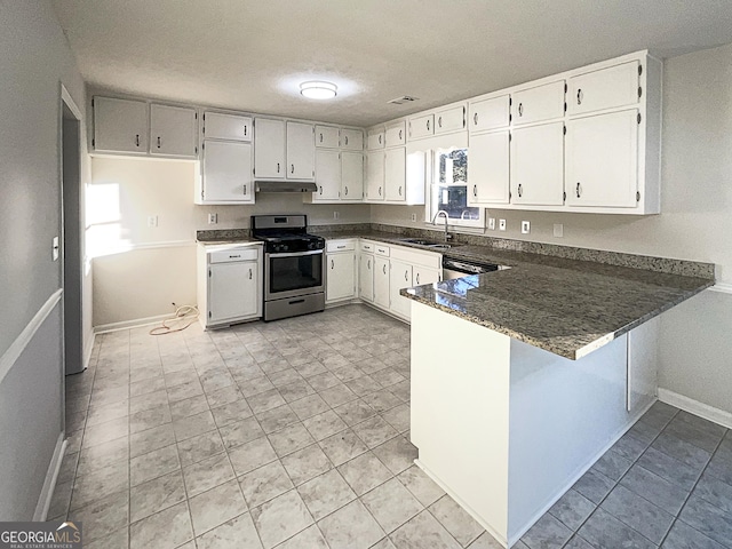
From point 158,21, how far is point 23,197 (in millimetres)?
1379

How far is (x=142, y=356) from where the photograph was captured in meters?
3.75

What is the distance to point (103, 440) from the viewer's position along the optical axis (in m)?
2.41

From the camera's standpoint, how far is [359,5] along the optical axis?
209 cm

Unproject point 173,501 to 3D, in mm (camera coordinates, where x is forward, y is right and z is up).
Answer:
(1928, -946, -1114)

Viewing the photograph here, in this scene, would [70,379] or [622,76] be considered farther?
[70,379]

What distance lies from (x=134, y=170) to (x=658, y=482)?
522cm

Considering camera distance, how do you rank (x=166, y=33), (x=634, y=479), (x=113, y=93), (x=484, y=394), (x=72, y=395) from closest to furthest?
(x=484, y=394) < (x=634, y=479) < (x=166, y=33) < (x=72, y=395) < (x=113, y=93)

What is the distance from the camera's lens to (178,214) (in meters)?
4.68

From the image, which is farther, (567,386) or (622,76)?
(622,76)

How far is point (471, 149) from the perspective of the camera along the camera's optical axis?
3.94 m

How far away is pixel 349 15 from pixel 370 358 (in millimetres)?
2686

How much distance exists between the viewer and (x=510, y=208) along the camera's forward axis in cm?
364

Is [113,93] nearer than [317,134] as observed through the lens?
Yes

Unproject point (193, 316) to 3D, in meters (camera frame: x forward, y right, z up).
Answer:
(4.91, -2.15, -0.52)

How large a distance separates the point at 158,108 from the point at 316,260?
7.77 ft

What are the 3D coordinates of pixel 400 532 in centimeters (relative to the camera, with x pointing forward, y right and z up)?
(175, 16, -115)

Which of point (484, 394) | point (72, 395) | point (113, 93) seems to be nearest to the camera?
point (484, 394)

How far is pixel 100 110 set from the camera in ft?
12.5

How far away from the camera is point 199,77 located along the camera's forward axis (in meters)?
3.30

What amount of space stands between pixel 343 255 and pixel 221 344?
2010 mm

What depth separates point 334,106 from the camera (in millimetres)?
4336

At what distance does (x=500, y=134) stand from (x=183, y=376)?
11.6 ft
